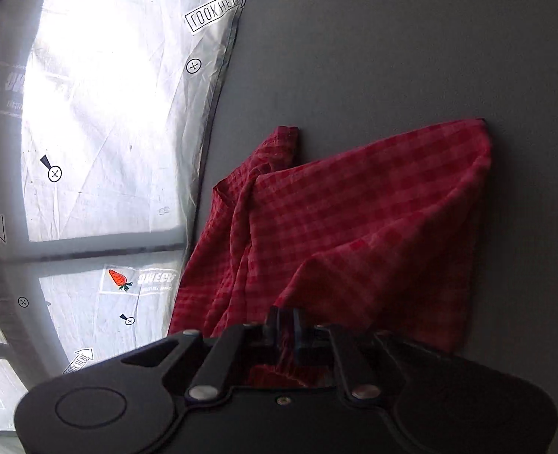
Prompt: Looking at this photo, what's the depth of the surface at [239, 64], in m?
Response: 0.401 m

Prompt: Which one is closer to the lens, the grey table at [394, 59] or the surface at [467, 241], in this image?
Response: the surface at [467, 241]

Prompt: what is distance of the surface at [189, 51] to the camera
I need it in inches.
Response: 16.6 in

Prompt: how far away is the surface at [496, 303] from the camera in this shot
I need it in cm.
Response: 13.2 cm

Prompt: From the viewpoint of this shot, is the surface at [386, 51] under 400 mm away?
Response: yes

